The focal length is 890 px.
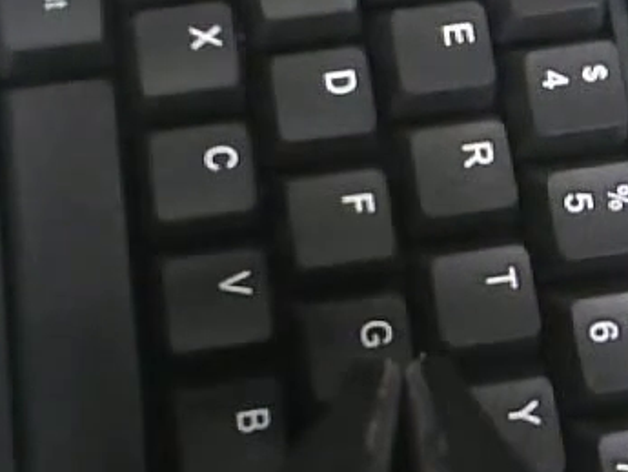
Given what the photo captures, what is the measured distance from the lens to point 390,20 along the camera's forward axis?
0.445ft

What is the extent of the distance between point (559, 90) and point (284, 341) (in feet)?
0.182

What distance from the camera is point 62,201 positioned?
134 mm

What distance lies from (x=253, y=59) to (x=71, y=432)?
6.0cm

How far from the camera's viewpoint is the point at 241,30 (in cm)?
13.9

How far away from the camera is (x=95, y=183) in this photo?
134 millimetres

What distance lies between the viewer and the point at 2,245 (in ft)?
0.445

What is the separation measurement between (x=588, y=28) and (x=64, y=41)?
8.0 centimetres

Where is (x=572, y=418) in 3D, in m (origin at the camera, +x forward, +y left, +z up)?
(0.126, -0.037, -0.026)

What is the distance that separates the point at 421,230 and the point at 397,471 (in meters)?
0.042

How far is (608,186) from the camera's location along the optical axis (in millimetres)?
130

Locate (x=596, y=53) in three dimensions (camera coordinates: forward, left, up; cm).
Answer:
(13.3, -4.3, 2.8)

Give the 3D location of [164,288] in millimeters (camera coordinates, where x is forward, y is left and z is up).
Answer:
(130, 21, -7)

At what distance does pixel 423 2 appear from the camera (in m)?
0.138

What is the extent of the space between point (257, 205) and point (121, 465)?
40mm

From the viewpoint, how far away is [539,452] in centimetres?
12.3

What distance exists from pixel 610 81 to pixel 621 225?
0.022 metres

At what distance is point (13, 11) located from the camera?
139mm
